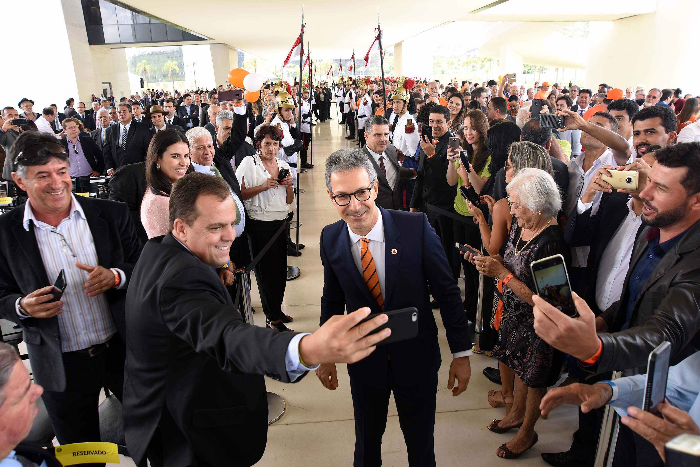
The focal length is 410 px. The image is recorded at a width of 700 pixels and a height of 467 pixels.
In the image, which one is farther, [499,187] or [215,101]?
[215,101]

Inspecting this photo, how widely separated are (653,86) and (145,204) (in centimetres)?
2142

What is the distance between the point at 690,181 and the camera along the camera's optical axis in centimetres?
172

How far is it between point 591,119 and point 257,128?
3252mm

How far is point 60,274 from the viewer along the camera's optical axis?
1.94 m

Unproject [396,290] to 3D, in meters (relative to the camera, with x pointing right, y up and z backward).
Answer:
(0.22, -0.27, -1.94)

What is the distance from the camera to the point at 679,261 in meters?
1.61

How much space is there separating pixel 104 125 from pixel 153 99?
41.7 feet

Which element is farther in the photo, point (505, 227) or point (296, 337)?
point (505, 227)

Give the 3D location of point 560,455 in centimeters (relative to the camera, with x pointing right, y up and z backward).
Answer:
(129, -137, -253)

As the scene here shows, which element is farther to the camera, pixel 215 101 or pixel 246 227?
pixel 215 101

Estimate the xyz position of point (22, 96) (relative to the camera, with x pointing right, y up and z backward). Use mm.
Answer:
(-11826, 4928, -14828)

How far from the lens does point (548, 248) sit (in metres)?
2.36

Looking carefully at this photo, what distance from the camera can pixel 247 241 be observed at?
4211 mm

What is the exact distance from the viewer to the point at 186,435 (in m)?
1.57

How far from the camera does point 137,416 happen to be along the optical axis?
5.33ft

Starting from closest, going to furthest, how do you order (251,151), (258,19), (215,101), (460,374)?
(460,374) → (251,151) → (215,101) → (258,19)

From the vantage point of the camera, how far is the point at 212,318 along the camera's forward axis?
1311 mm

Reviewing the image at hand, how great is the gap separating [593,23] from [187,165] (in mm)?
26647

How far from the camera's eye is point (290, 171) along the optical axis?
4.71 metres

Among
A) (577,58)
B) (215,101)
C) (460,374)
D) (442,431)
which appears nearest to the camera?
(460,374)

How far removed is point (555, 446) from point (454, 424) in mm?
649

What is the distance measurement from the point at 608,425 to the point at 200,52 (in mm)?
37826
